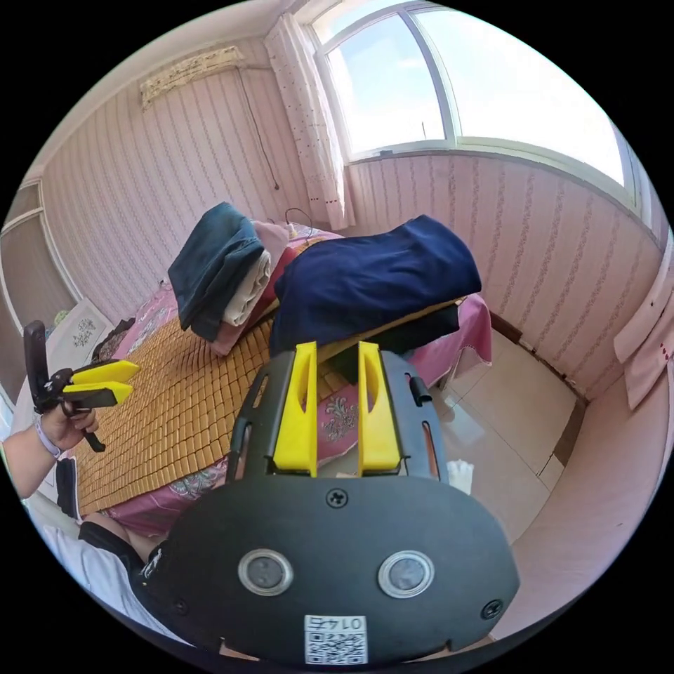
### If you measured straight from the spot at (408, 434) to the spot at (295, 196) with a ruler, what would you get (centimetres)?
230.9 cm

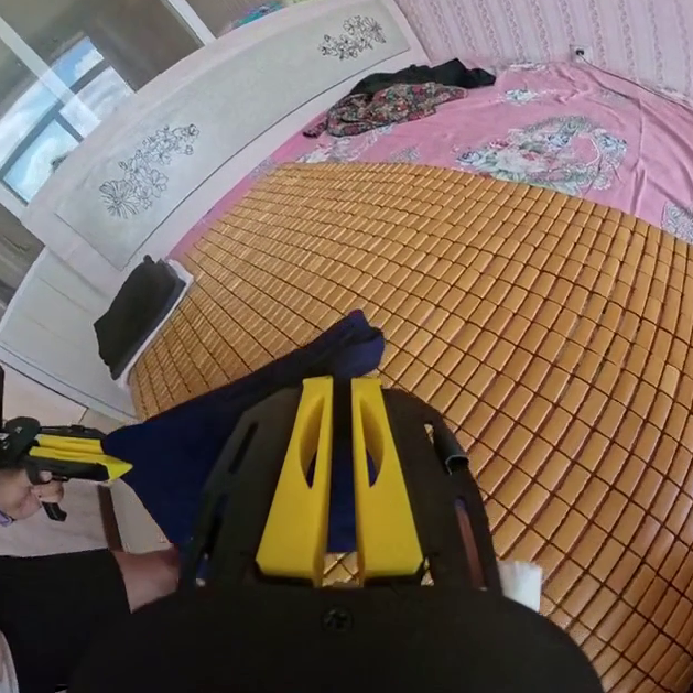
### If you measured straight from the spot at (585, 313) to the spot at (248, 264) with a ruler, what would you get (centimetres)?
64.3 cm

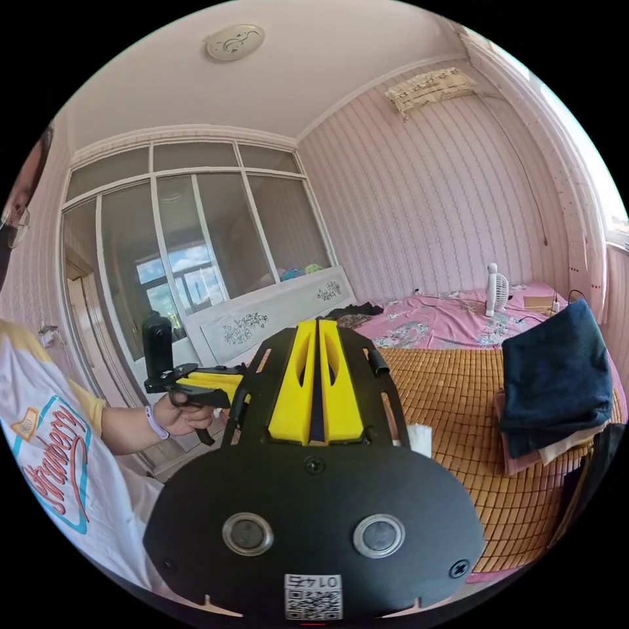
### If you measured straight from the spot at (365, 240) to the spot at (350, 313) with a ruler, what would you get (centimetres)?
97.5 cm

